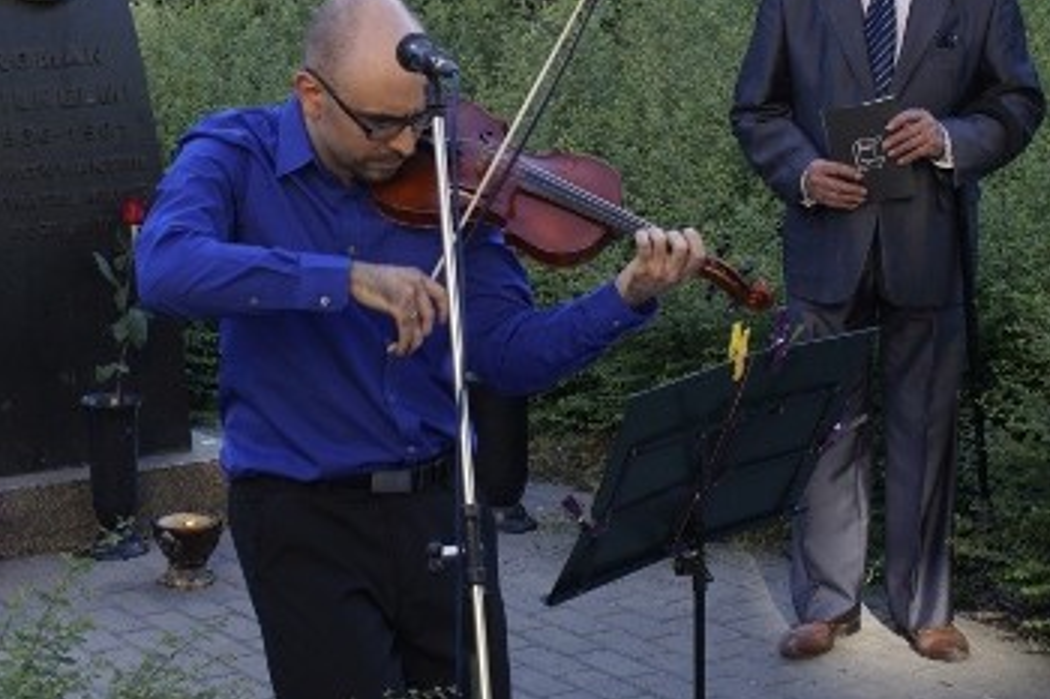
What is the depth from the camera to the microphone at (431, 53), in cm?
458.6
